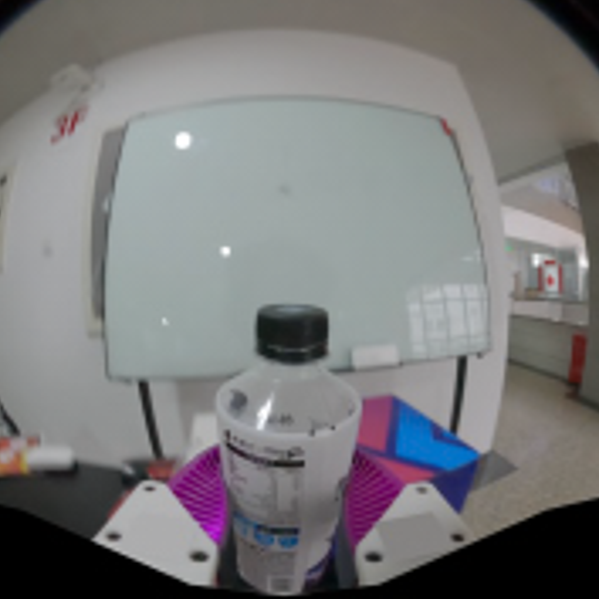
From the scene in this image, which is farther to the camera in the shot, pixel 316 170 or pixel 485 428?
pixel 485 428

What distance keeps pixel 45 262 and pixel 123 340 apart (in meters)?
0.911

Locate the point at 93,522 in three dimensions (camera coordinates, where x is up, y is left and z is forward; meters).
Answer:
(-0.335, 0.316, 0.261)

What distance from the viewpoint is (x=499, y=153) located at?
2802 millimetres

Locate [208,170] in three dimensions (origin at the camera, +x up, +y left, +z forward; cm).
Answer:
(38.8, 26.4, 79.3)

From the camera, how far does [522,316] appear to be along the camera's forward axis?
3.406 metres

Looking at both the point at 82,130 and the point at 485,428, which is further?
the point at 485,428

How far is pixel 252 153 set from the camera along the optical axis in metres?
0.813

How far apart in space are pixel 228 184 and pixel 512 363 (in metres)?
4.580

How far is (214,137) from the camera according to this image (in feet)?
2.652

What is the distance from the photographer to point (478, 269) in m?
0.870

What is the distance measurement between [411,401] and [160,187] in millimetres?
1327

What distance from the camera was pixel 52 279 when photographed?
1072 millimetres

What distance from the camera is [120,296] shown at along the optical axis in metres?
0.729

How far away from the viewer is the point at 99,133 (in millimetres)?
1055

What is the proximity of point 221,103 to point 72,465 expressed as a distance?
1125 millimetres

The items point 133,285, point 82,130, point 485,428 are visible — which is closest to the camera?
point 133,285

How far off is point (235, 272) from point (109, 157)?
39.34 inches

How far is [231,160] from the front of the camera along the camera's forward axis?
804 millimetres

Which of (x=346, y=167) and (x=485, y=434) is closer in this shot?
(x=346, y=167)

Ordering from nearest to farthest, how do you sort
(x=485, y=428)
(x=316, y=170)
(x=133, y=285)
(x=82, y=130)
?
(x=133, y=285), (x=316, y=170), (x=82, y=130), (x=485, y=428)

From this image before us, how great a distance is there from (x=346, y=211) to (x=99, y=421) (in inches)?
56.27

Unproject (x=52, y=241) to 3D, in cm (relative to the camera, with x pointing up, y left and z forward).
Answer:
(32.9, 122.2, 106.4)
